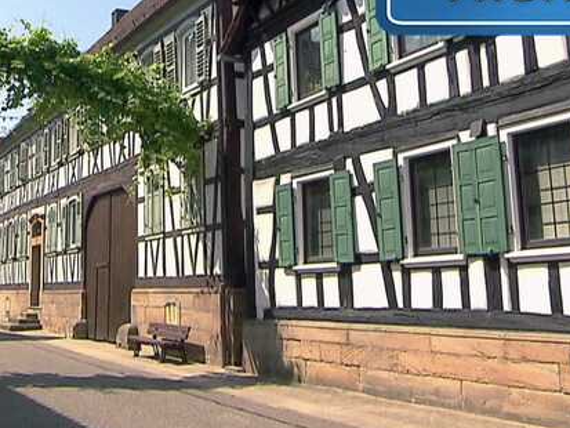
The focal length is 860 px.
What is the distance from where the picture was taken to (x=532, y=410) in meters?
9.66

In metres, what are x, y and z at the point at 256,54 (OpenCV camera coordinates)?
(-0.51, -2.74, 14.66)

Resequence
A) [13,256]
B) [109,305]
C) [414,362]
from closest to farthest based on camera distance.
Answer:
[414,362], [109,305], [13,256]

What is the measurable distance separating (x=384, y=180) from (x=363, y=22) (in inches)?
88.3

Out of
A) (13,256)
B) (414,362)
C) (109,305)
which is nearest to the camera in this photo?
(414,362)

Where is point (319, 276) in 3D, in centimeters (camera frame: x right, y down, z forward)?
(47, 91, 1298)

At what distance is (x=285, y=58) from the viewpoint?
45.1 ft

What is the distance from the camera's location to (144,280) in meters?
18.3

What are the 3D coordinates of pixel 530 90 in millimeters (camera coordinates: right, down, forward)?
(2586, -1344, 9694)

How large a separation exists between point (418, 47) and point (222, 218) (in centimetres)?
539

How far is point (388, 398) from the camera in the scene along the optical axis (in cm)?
1160

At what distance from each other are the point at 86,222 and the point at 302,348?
1061cm

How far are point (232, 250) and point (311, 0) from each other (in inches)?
179

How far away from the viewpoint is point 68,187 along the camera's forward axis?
23790mm

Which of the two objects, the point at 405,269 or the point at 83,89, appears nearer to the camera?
the point at 405,269

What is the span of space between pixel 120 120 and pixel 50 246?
37.3 feet

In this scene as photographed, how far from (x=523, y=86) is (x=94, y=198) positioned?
14.0 m

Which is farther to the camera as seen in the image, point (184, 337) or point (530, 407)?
point (184, 337)

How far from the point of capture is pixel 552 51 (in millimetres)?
9572

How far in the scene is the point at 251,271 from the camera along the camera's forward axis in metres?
14.7

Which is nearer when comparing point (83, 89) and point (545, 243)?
point (545, 243)

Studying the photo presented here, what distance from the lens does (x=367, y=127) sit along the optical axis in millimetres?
11862

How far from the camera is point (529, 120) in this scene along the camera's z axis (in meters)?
9.67
